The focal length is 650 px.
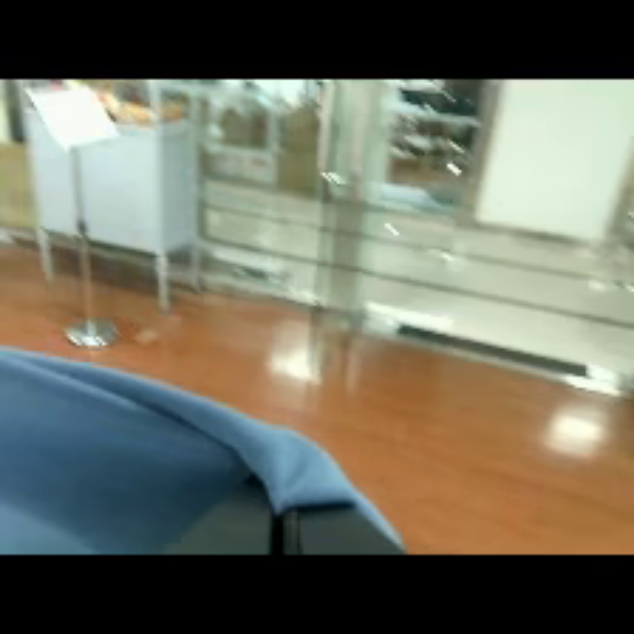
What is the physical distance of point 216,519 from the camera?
0.148 meters
